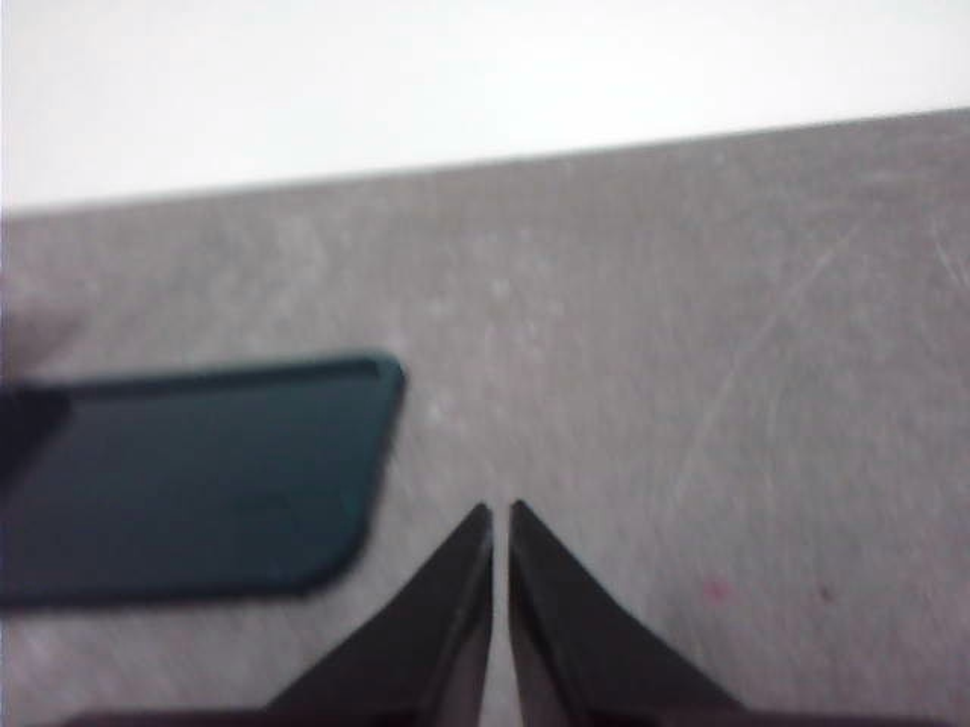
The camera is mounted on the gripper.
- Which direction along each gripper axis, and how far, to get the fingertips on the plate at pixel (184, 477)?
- 15.4 centimeters left; 10.3 centimeters down; 18.9 centimeters forward
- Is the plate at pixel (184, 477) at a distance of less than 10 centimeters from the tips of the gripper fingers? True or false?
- False
